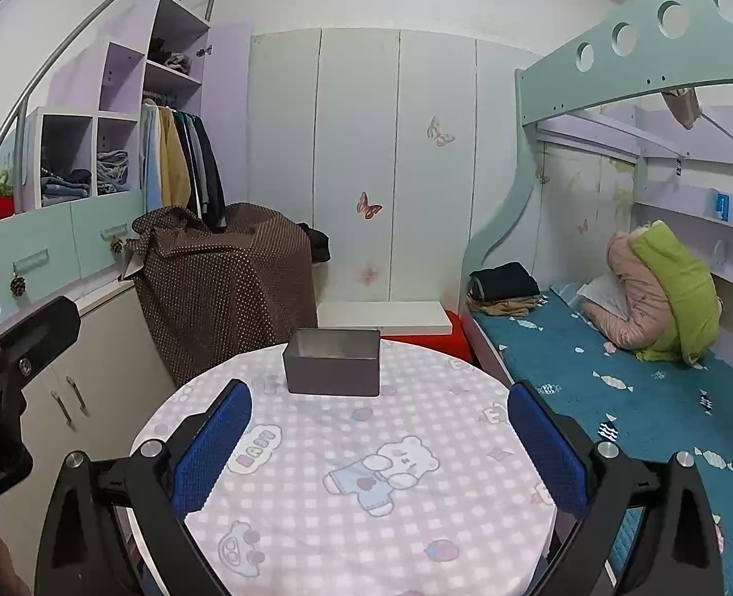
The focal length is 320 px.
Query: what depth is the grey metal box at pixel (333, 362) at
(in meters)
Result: Close to 0.453m.
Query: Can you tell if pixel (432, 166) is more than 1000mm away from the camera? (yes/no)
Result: Yes.
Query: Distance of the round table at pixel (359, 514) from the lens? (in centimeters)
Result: It's about 27.6cm away.
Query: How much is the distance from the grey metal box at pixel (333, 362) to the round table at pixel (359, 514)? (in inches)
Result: Roughly 8.8in in a straight line.
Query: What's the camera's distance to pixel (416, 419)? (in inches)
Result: Maybe 16.5in.
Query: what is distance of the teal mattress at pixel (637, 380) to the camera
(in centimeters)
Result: 82.4cm from the camera.
